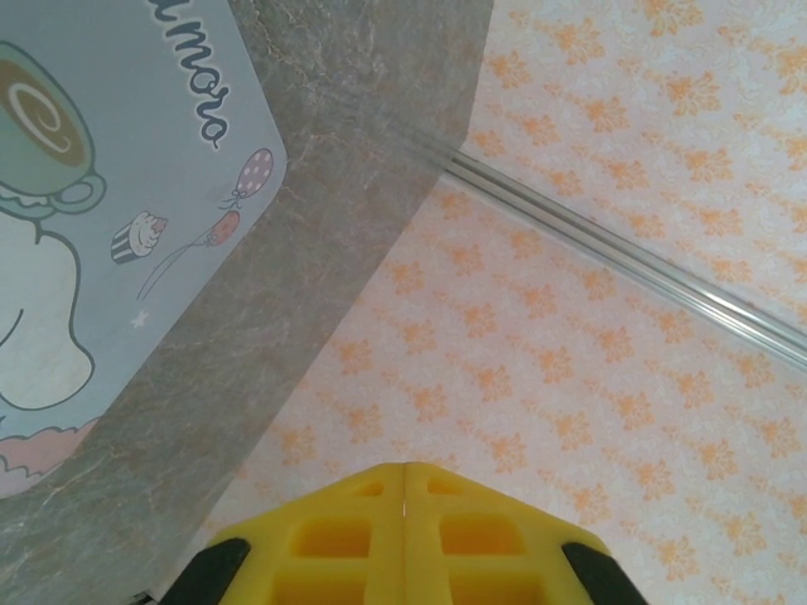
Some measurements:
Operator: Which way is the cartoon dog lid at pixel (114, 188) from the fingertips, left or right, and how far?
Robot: About 2.5 inches to the left.
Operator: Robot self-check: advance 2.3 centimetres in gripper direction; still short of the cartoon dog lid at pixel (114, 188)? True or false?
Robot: True
